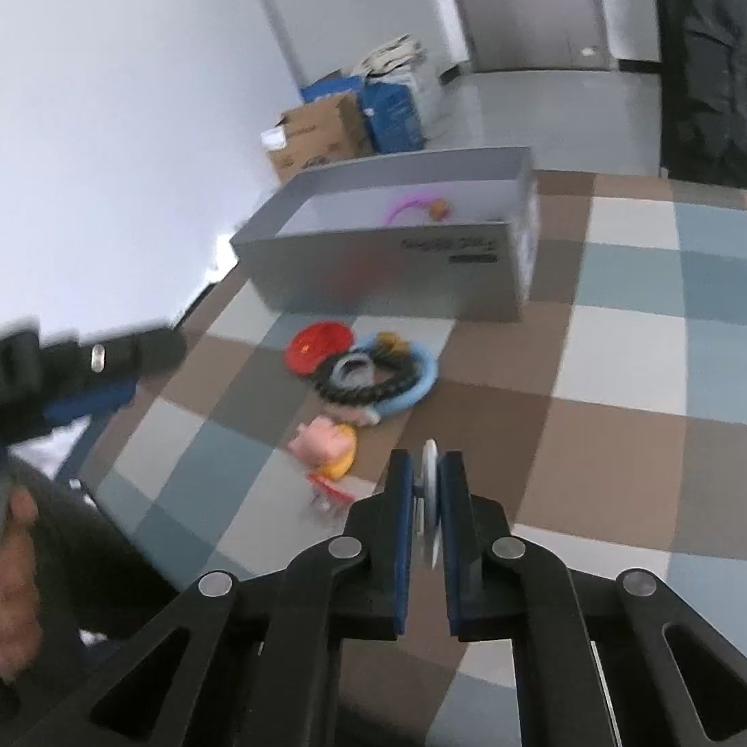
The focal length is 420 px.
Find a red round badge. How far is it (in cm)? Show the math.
Pixel: (330, 337)
Edge pixels: (287, 364), (346, 326)
Size in pixels = √((346 - 287)² + (364 - 326)²) = 70 px
Real size ≈ 4.2 cm
Distance from the camera = focal length × real size / size in pixels = 420 × 4.2 / 70 = 25.2 cm
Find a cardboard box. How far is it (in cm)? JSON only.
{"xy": [322, 132], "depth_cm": 101.5}
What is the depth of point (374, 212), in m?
0.31
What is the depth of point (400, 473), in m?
0.10
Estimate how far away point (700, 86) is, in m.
0.32
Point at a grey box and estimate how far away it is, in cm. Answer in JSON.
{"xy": [318, 250], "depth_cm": 22.5}
